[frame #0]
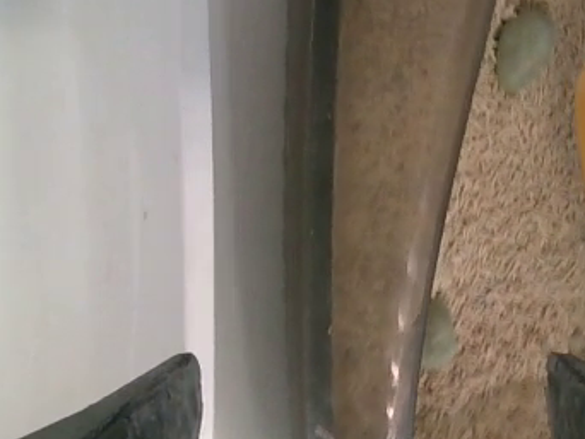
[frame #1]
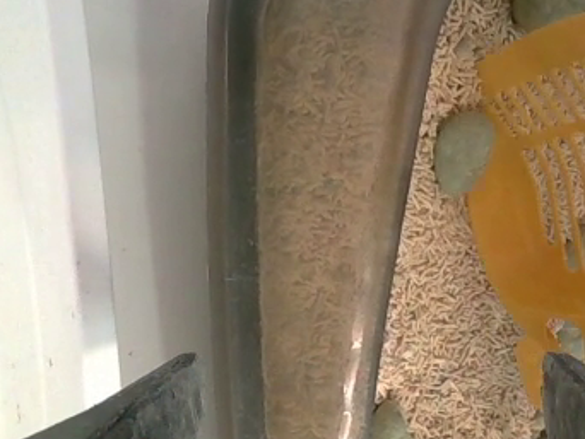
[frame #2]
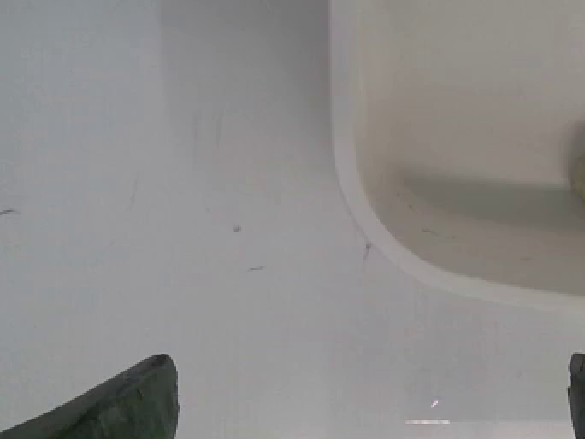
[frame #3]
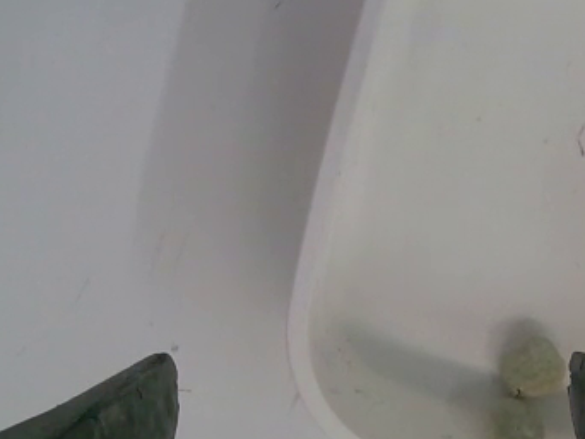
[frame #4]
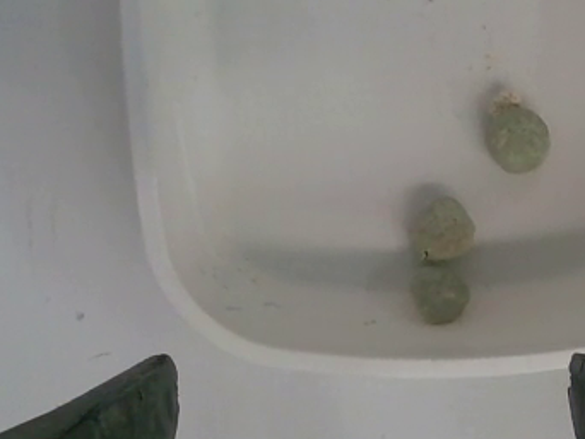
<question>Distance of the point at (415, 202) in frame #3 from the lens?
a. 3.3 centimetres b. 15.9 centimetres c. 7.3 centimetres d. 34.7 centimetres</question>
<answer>d</answer>
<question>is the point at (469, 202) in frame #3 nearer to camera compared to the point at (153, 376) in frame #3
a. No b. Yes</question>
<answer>a</answer>
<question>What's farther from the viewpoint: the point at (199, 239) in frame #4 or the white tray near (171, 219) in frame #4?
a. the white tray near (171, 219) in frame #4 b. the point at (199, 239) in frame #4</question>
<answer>b</answer>
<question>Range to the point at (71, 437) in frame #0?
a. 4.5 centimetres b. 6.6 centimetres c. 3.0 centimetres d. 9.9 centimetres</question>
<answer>d</answer>
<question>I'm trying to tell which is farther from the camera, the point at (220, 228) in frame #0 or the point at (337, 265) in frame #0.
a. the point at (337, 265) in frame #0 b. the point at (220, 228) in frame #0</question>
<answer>b</answer>
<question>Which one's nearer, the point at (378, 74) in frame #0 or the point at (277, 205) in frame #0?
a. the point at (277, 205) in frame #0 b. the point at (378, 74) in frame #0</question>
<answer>b</answer>
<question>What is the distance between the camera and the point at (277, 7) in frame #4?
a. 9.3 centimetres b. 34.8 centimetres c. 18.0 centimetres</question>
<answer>b</answer>
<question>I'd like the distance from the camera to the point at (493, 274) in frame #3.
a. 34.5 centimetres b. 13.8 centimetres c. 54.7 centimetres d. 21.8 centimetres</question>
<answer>a</answer>
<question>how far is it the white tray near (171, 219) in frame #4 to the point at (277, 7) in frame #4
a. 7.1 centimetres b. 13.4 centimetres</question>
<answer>b</answer>
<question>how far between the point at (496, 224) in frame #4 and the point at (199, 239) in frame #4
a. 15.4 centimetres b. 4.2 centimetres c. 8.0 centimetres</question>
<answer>a</answer>
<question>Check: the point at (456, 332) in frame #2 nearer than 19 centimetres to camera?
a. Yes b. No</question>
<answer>b</answer>
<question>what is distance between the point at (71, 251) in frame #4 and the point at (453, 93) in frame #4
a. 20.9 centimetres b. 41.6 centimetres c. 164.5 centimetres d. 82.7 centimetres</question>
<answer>a</answer>
